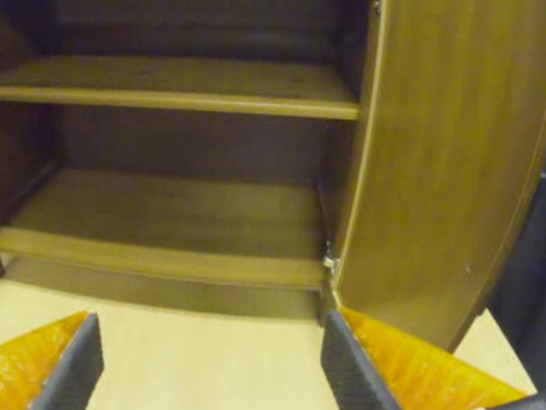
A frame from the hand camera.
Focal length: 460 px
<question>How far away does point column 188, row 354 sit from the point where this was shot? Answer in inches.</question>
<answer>19.1 in</answer>
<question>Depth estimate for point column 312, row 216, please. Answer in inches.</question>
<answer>26.5 in</answer>
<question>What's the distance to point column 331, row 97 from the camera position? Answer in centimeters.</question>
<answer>45.6 cm</answer>
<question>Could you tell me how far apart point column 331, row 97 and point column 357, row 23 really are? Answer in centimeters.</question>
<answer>10.4 cm</answer>
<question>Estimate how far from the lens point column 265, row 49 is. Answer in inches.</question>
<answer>25.4 in</answer>
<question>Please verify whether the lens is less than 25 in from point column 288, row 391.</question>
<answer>Yep</answer>
